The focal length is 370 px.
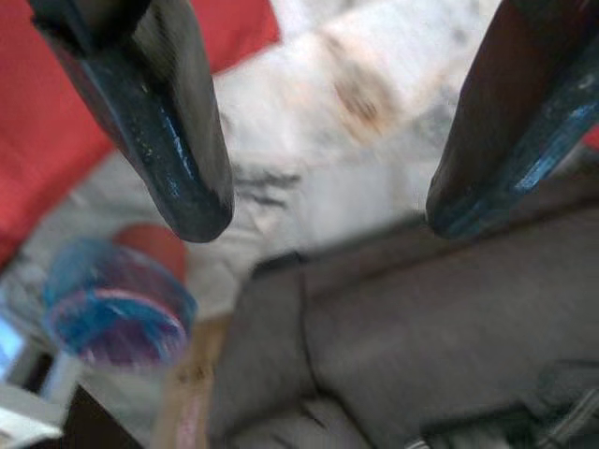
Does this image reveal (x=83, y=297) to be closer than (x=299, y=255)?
Yes

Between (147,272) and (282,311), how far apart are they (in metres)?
0.297

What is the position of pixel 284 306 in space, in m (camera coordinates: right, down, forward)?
(-0.039, 0.176, 0.833)

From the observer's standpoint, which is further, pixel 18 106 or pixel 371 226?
pixel 371 226

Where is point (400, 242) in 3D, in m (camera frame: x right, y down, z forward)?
(0.224, 0.033, 0.846)

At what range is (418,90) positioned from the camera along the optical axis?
0.763 meters

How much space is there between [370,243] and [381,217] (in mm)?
101

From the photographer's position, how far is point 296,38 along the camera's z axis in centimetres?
68.6

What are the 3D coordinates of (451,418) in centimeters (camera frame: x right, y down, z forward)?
(29.1, 37.0, 71.2)

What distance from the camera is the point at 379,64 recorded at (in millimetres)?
725

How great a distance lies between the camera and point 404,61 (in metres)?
0.727

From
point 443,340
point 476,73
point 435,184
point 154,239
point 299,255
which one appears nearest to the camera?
point 476,73

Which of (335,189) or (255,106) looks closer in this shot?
(255,106)

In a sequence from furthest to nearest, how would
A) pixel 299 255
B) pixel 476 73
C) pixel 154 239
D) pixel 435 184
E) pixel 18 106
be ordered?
pixel 299 255 → pixel 154 239 → pixel 18 106 → pixel 435 184 → pixel 476 73

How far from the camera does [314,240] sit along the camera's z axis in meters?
0.989

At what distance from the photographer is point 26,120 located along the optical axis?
1.264ft

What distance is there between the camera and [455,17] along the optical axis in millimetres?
682

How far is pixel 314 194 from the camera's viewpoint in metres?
0.899

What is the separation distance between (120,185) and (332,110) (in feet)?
1.675

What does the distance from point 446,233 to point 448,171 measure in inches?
0.62

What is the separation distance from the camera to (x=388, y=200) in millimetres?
925

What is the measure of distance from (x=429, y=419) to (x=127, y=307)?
65.2cm

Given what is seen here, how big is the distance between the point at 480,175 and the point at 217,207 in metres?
0.056
